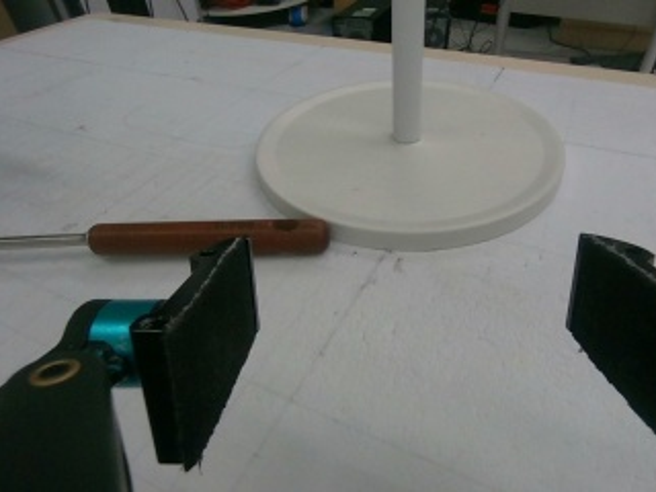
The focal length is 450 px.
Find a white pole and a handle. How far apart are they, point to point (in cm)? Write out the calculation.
White pole: pixel (404, 58), depth: about 26.5 cm
Handle: pixel (281, 236), depth: about 23.0 cm
Gap in the image plane: about 12.6 cm
Depth gap = 26.5 - 23.0 = 3.5 cm
Total distance = sqrt(gap in the image plane^2 + depth gap^2) = sqrt(12.6^2 + 3.5^2) = 13.1 cm
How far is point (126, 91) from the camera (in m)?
0.421
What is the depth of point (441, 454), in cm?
15.5
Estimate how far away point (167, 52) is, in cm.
50.5
